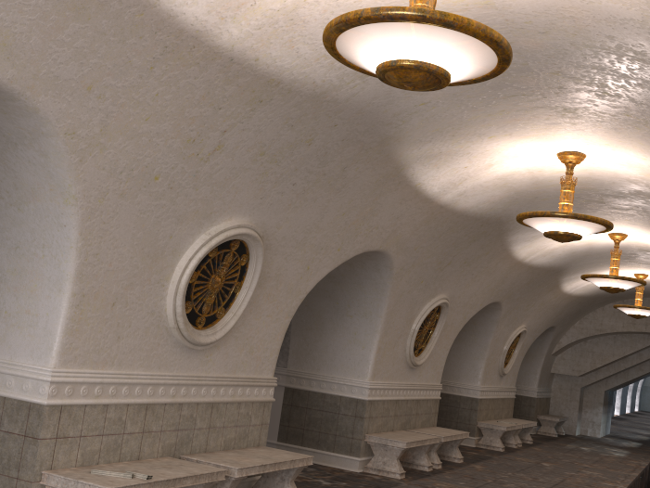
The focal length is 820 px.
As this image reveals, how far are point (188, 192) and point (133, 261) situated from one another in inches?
27.0

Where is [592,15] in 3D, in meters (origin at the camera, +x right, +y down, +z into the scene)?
(1.70, -1.45, 5.19)

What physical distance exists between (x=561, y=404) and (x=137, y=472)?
1949 centimetres

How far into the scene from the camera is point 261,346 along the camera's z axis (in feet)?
27.8

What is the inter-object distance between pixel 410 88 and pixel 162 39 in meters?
1.72

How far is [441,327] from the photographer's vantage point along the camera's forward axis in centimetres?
1318

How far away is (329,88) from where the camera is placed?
645cm

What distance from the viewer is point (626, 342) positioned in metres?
22.5

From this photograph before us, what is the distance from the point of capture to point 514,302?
634 inches

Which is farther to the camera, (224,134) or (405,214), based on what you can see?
(405,214)

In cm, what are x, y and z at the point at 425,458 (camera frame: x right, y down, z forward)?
(149, 319, 1212)

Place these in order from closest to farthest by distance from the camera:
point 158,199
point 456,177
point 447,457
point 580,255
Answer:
point 158,199 → point 456,177 → point 447,457 → point 580,255

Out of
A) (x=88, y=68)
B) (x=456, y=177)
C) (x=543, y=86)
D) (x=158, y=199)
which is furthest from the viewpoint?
(x=456, y=177)

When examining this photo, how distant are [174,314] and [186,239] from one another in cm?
65

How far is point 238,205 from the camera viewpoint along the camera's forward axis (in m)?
7.13

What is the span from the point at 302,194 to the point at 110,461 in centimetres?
290

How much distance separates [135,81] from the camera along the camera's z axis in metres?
5.32

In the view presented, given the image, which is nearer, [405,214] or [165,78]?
[165,78]

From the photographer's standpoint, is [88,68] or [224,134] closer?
[88,68]

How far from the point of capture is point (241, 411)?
8273mm

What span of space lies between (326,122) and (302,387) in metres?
5.65

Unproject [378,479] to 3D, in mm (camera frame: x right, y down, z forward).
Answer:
(707, 3087, 10738)

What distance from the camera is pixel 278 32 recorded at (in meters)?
5.53
